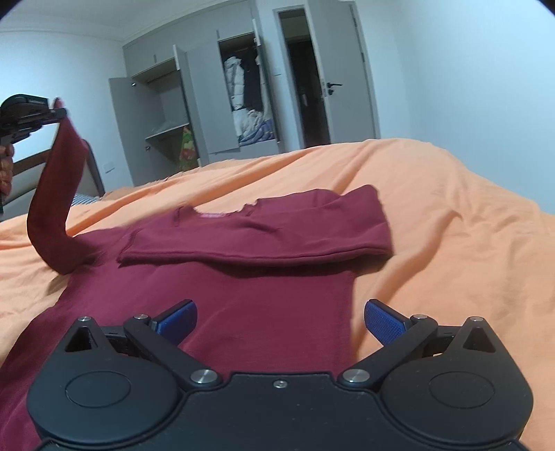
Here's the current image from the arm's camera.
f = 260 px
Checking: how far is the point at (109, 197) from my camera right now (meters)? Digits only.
1.67
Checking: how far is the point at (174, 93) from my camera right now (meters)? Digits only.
3.11
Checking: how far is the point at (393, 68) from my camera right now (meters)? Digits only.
2.24
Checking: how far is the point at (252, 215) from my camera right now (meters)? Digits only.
0.40
